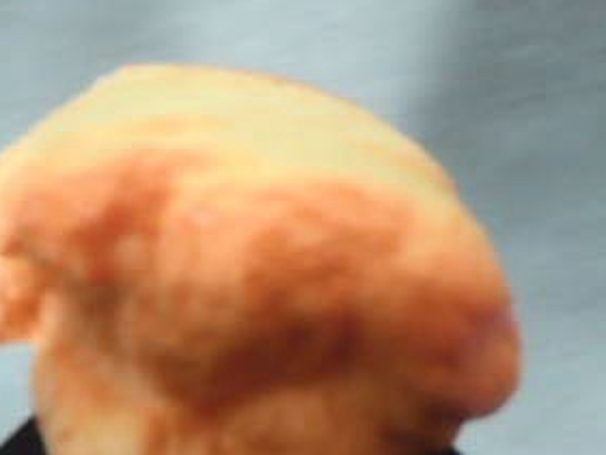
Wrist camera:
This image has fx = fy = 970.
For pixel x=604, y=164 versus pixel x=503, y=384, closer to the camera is pixel x=503, y=384.
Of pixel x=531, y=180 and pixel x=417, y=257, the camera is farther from pixel x=531, y=180.
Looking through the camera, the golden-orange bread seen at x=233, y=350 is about 7 cm away.
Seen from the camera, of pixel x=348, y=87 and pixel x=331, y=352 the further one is pixel x=348, y=87.
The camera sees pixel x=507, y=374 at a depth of 8 cm.
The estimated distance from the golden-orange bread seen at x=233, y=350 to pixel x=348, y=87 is 16 cm.
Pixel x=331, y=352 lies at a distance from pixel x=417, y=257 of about 1 cm.
